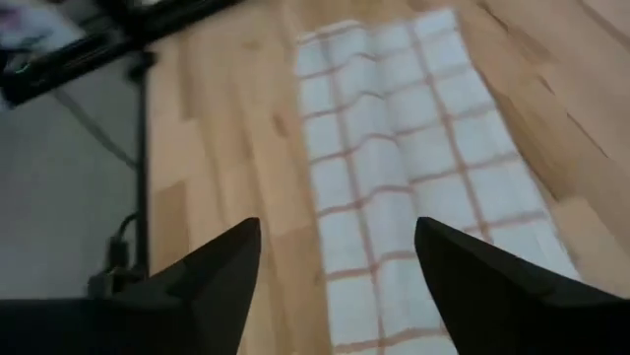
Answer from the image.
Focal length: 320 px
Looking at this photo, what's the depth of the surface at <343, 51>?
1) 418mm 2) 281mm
1
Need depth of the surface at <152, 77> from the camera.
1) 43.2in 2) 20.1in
2
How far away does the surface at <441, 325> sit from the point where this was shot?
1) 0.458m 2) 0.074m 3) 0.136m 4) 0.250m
4
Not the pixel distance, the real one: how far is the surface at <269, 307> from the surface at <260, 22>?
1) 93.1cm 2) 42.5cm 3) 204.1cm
2
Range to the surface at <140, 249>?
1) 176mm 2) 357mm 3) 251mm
2
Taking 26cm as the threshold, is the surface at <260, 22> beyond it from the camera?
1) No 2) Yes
2
